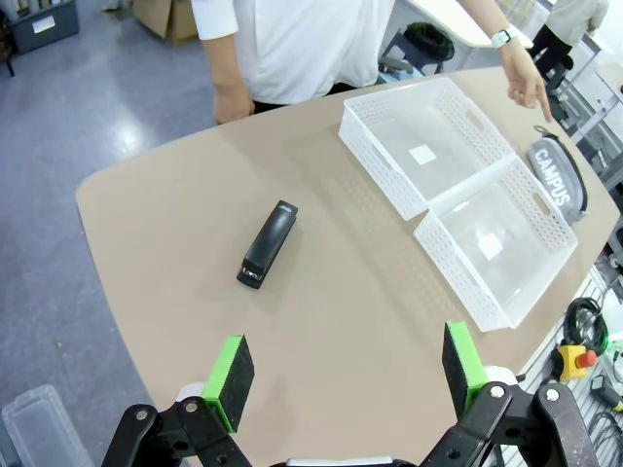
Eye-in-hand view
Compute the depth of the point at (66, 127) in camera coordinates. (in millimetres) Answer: 1488mm
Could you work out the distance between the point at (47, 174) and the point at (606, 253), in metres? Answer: 3.571m
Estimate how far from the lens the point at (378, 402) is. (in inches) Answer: 16.3in
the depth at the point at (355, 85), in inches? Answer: 29.5in
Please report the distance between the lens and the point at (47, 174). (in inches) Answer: 53.1in
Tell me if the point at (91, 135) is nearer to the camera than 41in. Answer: No
